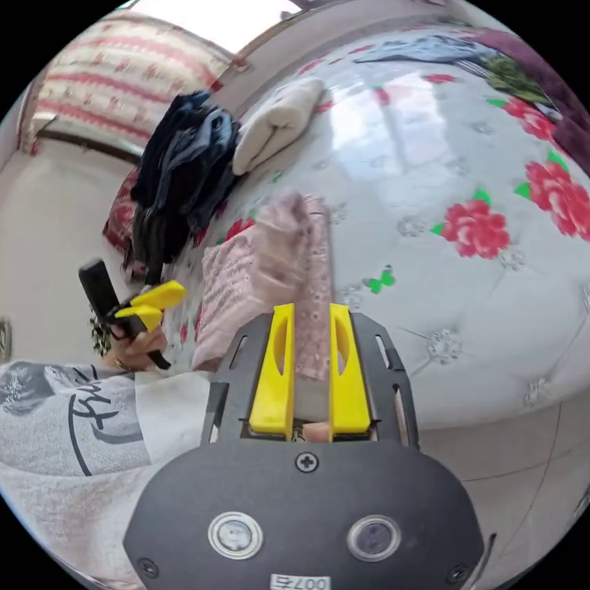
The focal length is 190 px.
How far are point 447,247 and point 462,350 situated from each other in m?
0.10

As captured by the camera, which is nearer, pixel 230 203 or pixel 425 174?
pixel 425 174

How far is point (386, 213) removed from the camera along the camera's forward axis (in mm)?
213

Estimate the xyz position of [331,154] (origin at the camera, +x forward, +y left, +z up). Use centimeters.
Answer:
(32.0, -6.8, 27.0)

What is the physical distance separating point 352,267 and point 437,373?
0.484 ft

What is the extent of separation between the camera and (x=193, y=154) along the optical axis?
44.2 cm

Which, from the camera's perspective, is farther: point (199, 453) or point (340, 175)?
point (340, 175)

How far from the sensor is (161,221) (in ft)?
2.10

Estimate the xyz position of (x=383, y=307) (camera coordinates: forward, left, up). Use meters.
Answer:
(0.189, -0.092, -0.012)

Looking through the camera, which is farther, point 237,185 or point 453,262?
point 237,185

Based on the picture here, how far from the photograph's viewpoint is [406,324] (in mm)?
169

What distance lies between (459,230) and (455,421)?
18.6cm

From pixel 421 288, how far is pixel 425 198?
0.371ft

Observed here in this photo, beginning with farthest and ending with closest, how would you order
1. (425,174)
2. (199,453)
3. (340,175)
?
1. (340,175)
2. (425,174)
3. (199,453)

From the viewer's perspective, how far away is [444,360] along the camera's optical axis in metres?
0.14

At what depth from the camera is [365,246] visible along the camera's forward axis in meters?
0.22

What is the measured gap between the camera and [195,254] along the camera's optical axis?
656 mm

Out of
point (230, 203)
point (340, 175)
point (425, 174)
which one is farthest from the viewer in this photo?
point (230, 203)

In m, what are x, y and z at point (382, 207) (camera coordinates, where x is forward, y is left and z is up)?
(0.219, -0.108, 0.111)

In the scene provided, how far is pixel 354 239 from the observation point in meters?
0.23

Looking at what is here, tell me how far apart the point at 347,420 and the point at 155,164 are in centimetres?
69.3

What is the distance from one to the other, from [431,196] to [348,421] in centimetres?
24.8

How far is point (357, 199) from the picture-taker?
249 millimetres
